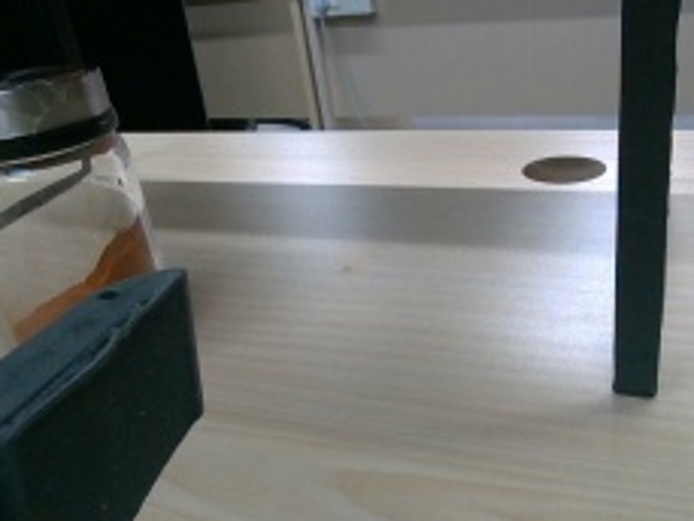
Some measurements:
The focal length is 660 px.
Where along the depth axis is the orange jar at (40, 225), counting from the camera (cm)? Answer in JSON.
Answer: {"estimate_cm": 24.1}
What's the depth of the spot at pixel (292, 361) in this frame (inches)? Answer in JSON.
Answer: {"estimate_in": 10.8}
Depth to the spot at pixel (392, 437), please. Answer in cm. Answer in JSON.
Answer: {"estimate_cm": 22.3}
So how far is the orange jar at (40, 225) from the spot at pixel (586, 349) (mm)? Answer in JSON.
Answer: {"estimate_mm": 203}
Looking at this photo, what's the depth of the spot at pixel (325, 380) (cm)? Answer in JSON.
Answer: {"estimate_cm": 25.9}
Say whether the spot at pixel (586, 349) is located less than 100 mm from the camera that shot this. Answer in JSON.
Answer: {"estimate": false}
